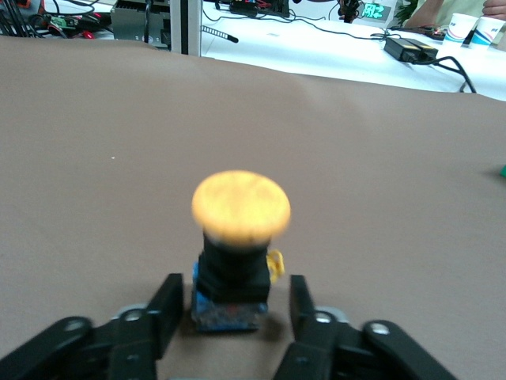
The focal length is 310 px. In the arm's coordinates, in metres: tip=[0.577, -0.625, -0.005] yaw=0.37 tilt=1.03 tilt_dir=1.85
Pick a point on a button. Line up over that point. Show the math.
Button: at (239, 214)
Going straight down, the gripper lands at: (236, 309)
Gap right in the image ≈ -0.005 m
Gap up in the image ≈ -0.009 m (measured in the arm's xy plane; from this camera angle, the point appears above the landing spot)
Image right, in the arm's axes = (cos(yaw), sin(yaw)) = (cos(0.37), sin(0.37)) = (0.932, 0.362)
Image up, in the arm's axes = (-sin(yaw), cos(yaw)) = (-0.362, 0.932)
Move = gap right × image right + gap up × image up = -0.005 × (0.932, 0.362) + (-0.009) × (-0.362, 0.932) = (-0.001, -0.010) m
New position = tip + move = (0.577, -0.625) + (-0.001, -0.010) = (0.576, -0.635) m
Distance to move = √((-0.001)² + (-0.010)²) = 0.010 m
Lined up to begin with (within 0.02 m)? 0.010 < 0.02, so yes
